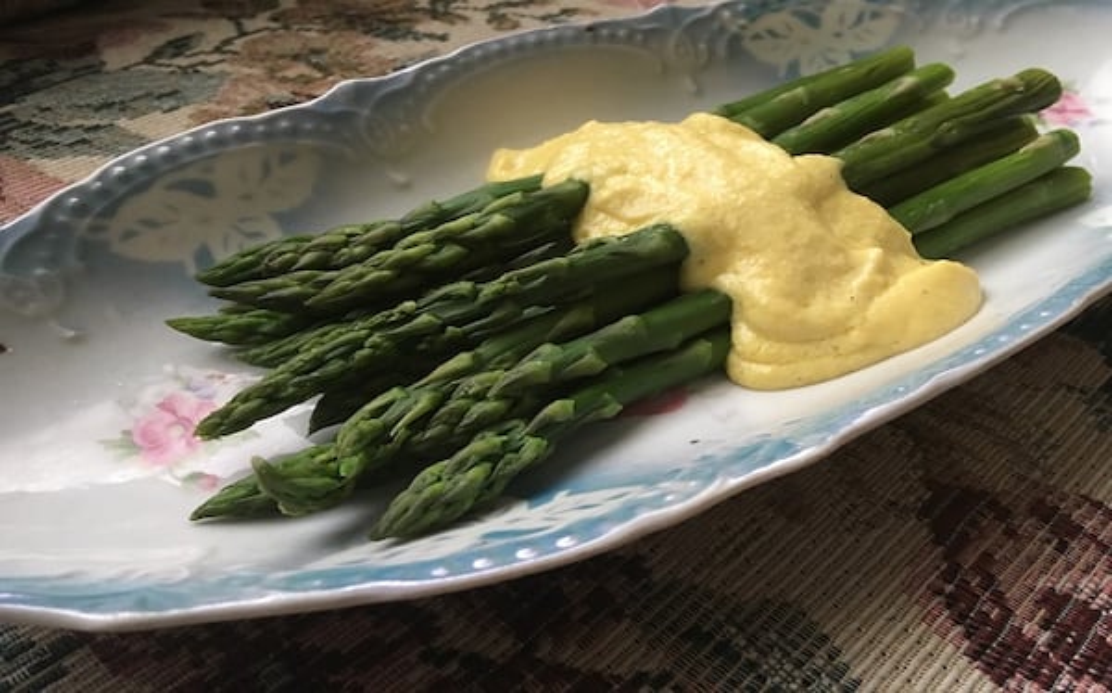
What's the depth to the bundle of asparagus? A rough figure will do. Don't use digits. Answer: thirty-five centimetres
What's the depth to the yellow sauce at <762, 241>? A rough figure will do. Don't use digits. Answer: thirty-six centimetres
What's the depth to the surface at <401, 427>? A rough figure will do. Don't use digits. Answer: thirty-three centimetres
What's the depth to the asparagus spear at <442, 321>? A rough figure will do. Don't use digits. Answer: thirty-five centimetres
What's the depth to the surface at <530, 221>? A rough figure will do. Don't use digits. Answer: thirty-seven centimetres
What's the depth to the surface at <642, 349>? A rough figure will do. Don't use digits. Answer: thirty-five centimetres
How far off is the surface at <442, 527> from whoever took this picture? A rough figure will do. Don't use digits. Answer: thirty-two centimetres
